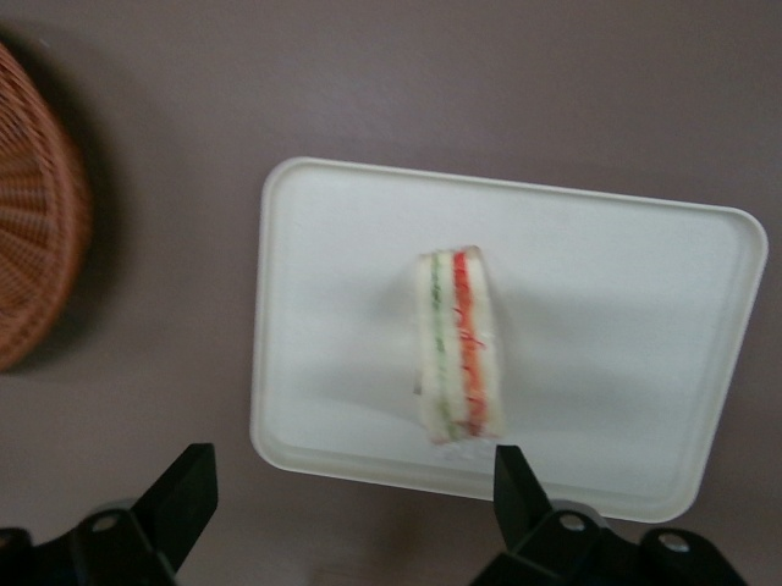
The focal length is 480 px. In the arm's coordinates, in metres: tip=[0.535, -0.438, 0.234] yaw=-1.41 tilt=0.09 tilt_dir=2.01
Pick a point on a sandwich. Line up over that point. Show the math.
Sandwich: at (457, 349)
Where the gripper would land: (402, 310)
Error right in the image ≈ 0.042 m
Error up in the image ≈ -0.019 m
Image right, in the arm's axes = (cos(yaw), sin(yaw)) = (cos(-1.41), sin(-1.41)) = (0.160, -0.987)
Image up, in the arm's axes = (-sin(yaw), cos(yaw)) = (0.987, 0.160)
Move = error right × image right + error up × image up = 0.042 × (0.160, -0.987) + (-0.019) × (0.987, 0.160) = (-0.012, -0.044) m
New position = tip + move = (0.535, -0.438) + (-0.012, -0.044) = (0.523, -0.482) m
Distance to move = √((-0.012)² + (-0.044)²) = 0.046 m
Lined up before the move (within 0.02 m)? 0.046 ≥ 0.02, so no
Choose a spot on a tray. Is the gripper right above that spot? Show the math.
Tray: at (611, 305)
Where the gripper would land: (402, 310)
Error right in the image ≈ 0.164 m
Error up in the image ≈ 0.005 m
Image right, in the arm's axes = (cos(yaw), sin(yaw)) = (cos(-1.41), sin(-1.41)) = (0.160, -0.987)
Image up, in the arm's axes = (-sin(yaw), cos(yaw)) = (0.987, 0.160)
Move = error right × image right + error up × image up = 0.164 × (0.160, -0.987) + 0.005 × (0.987, 0.160) = (0.031, -0.161) m
New position = tip + move = (0.535, -0.438) + (0.031, -0.161) = (0.566, -0.599) m
Distance to move = √(0.031² + (-0.161)²) = 0.164 m
Lined up (within 0.02 m)? 0.164 ≥ 0.02, so no
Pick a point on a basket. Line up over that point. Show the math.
Basket: at (32, 244)
Where the gripper would land: (402, 310)
Error right in the image ≈ -0.298 m
Error up in the image ≈ 0.059 m
Image right, in the arm's axes = (cos(yaw), sin(yaw)) = (cos(-1.41), sin(-1.41)) = (0.160, -0.987)
Image up, in the arm's axes = (-sin(yaw), cos(yaw)) = (0.987, 0.160)
Move = error right × image right + error up × image up = -0.298 × (0.160, -0.987) + 0.059 × (0.987, 0.160) = (0.011, 0.304) m
New position = tip + move = (0.535, -0.438) + (0.011, 0.304) = (0.546, -0.134) m
Distance to move = √(0.011² + 0.304²) = 0.304 m
Lined up before the move (within 0.02 m)? 0.304 ≥ 0.02, so no
